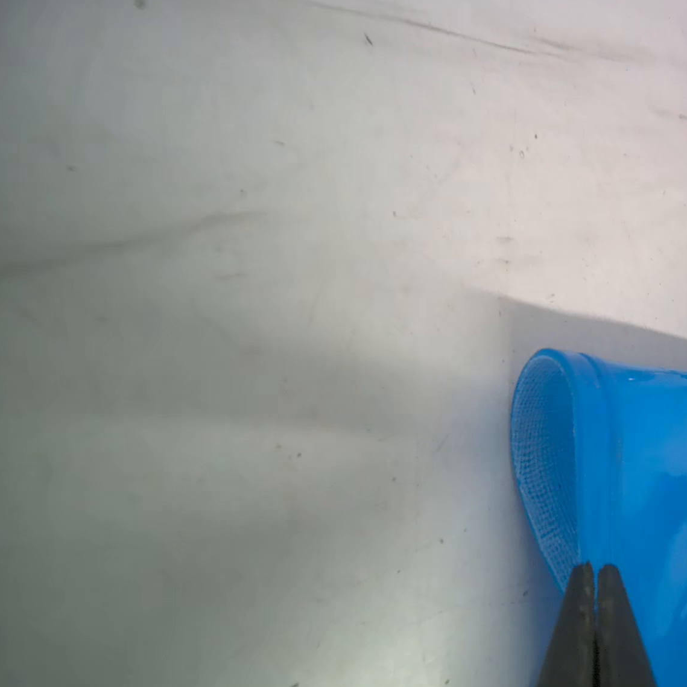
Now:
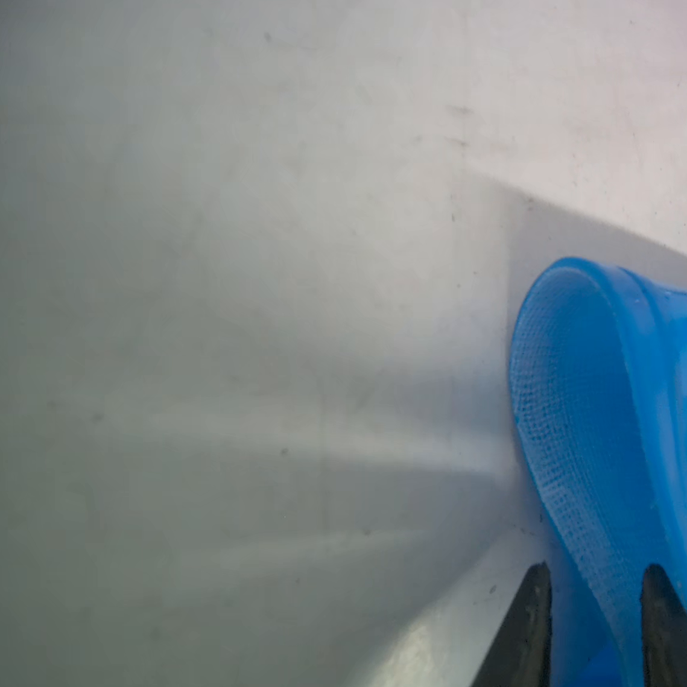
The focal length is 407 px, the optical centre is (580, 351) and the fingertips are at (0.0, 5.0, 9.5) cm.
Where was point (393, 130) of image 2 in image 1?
[463, 259]
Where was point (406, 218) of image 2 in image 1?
[454, 324]
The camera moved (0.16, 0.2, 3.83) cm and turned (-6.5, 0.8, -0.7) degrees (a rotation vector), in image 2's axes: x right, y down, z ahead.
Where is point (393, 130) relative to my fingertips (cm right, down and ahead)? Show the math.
In image 1: (463, 259)
Lens distortion: small
Corrected for the turn = (463, 259) rotated by (6.5, -0.8, 0.7) degrees = (454, 207)
Disparity in y = 207 - 130 = 77 px
Pixels from centre = 207 - 351 = -144 px
Depth = (focal length * move down - pixels from centre * move ahead) / disparity = (407 * 0.2 - (-144) * 3.83) / 77 = (81.4 - (-551.52)) / 77 = 632.92 / 77 = 8.2 cm
Right of the camera ~ -3.8 cm
Down from the camera ~ -4.2 cm
From the fingertips = (right, down, depth) - fingertips = (-3.8, -4.2, 8.2) - (0.0, 5.0, 9.5) = (-3.8, -9.2, -1.3) cm
Is that point where the fingertips would close? no
